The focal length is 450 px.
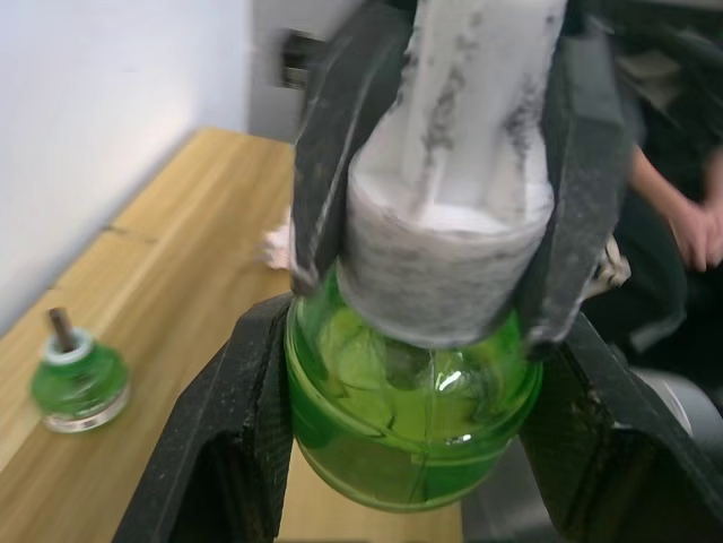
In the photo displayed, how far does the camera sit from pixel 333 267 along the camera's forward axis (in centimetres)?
6.3

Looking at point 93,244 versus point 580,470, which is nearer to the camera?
point 580,470

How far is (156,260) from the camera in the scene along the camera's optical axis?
0.34 metres

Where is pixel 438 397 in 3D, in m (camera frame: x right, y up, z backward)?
(0.011, -0.018, -0.062)

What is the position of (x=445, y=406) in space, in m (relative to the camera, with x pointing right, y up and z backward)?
(0.012, -0.020, -0.063)

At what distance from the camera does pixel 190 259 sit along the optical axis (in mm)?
350

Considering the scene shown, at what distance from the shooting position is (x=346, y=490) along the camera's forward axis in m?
0.07

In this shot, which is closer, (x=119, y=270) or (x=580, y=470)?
(x=580, y=470)

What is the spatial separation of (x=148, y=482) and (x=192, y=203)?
1.259 ft

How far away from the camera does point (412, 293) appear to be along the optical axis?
5.4 cm

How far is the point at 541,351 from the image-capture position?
2.37 inches

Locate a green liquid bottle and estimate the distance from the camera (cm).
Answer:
[414,425], 6.3 cm

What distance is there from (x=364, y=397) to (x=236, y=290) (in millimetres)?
283

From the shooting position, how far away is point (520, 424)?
0.231 feet

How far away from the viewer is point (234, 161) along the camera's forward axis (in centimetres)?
48.6

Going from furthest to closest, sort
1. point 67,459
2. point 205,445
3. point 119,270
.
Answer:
point 119,270 → point 67,459 → point 205,445

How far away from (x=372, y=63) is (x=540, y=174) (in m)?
0.03

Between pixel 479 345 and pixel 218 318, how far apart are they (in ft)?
0.89
